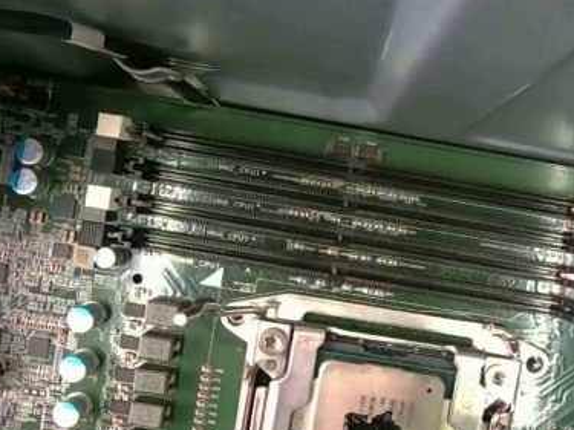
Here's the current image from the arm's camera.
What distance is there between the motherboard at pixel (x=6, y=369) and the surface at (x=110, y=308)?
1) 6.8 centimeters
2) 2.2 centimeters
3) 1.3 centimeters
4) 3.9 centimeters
4)
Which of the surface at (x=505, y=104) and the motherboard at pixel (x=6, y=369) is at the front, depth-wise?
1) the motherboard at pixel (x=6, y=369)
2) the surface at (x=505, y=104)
2)
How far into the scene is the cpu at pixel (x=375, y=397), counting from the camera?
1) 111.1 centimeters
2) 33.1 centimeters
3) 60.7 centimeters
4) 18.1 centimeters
4)
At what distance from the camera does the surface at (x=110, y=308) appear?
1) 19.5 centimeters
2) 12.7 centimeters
1)
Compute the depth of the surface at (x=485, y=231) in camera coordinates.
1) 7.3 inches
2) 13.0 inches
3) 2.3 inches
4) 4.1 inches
1)
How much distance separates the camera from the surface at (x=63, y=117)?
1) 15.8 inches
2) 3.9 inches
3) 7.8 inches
3)
